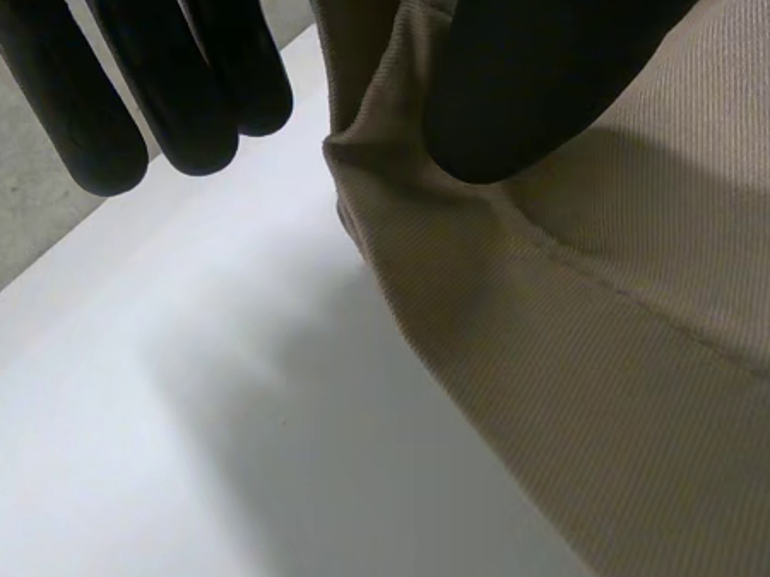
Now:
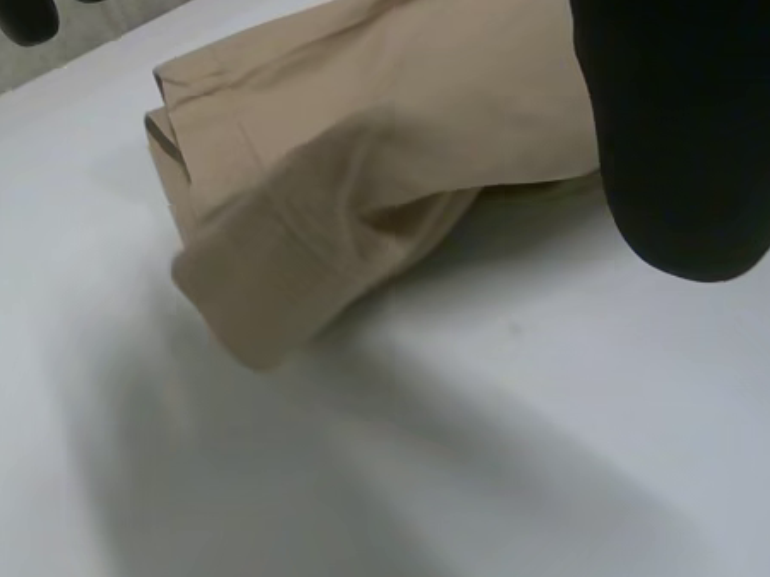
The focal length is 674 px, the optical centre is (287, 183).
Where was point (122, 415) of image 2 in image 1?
out of view
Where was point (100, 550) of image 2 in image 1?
out of view
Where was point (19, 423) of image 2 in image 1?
out of view
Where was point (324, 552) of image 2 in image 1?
out of view
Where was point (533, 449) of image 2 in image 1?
out of view
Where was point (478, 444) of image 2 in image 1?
out of view
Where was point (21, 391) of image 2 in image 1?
out of view
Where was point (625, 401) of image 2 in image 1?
out of view
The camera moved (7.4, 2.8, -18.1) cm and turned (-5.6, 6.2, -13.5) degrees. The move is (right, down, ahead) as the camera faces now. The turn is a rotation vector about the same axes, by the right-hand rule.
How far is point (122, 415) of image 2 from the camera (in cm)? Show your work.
Same point in image 1: out of view, so can't triangulate
Depth ≈ 27.8 cm
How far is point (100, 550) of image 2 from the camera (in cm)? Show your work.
Same point in image 1: out of view, so can't triangulate
Depth ≈ 23.1 cm
